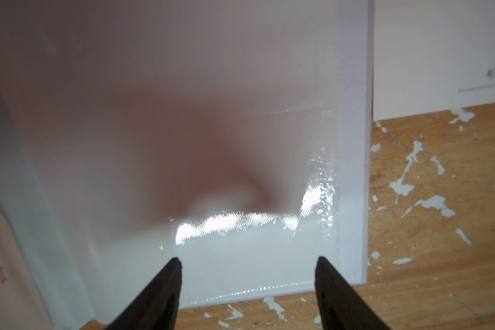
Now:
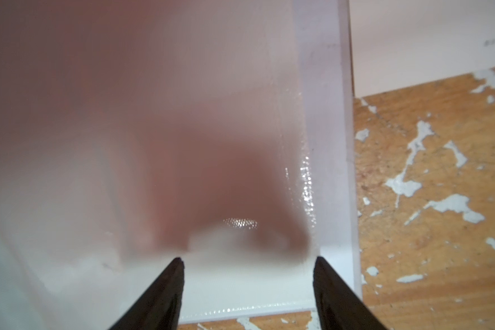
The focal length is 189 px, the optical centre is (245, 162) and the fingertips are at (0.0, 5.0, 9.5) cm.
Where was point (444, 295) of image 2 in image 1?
[426, 274]
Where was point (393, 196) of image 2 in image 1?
[394, 195]
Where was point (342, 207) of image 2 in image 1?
[358, 202]
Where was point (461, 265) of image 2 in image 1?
[438, 250]
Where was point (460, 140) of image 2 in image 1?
[441, 156]
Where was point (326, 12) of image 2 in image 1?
[358, 59]
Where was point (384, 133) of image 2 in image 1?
[391, 147]
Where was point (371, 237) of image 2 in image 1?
[376, 227]
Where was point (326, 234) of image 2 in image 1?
[345, 223]
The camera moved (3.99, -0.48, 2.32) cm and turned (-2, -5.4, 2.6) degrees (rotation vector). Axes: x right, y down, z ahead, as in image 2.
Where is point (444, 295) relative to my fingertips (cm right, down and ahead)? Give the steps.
Same point in image 1: (426, 274)
Lens distortion: small
Corrected for the turn = (426, 274) rotated by (2, 5.4, -2.6) degrees = (465, 267)
Parallax in y = 267 - 295 = -28 px
Pixels from centre = 267 - 162 = 105 px
Depth = (focal length * move down - pixels from centre * move ahead) / parallax = (189 * (-0.48) - 105 * 2.32) / (-28) = (-90.72 - 243.6) / (-28) = -334.32 / (-28) = 11.9 cm
Right of the camera ≈ 12.6 cm
Down from the camera ≈ 7.8 cm
Offset = (right, down, depth) - fingertips = (12.6, 7.8, 11.9) - (0.0, 5.0, 9.5) = (12.6, 2.8, 2.4) cm
Is that point where the fingertips would close? no
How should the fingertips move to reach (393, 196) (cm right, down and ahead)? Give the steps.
Same point in image 1: (394, 195)
Lens distortion: small
Corrected for the turn = (394, 195) rotated by (2, 5.4, -2.6) degrees = (426, 183)
Parallax in x = 426 - 393 = 33 px
Pixels from centre = 426 - 245 = 181 px
Depth = (focal length * move right - pixels from centre * move ahead) / parallax = (189 * 3.99 - 181 * 2.32) / 33 = (754.11 - 419.92) / 33 = 334.19 / 33 = 10.1 cm
Right of the camera = (x - centre x) * depth / focal length = (393 - 245) * 10.1 / 189 = 7.9 cm
Down from the camera = (y - centre y) * depth / focal length = (196 - 162) * 10.1 / 189 = 1.8 cm
Offset = (right, down, depth) - fingertips = (7.9, 1.8, 10.1) - (0.0, 5.0, 9.5) = (7.9, -3.2, 0.6) cm
Is that point where the fingertips would close? no
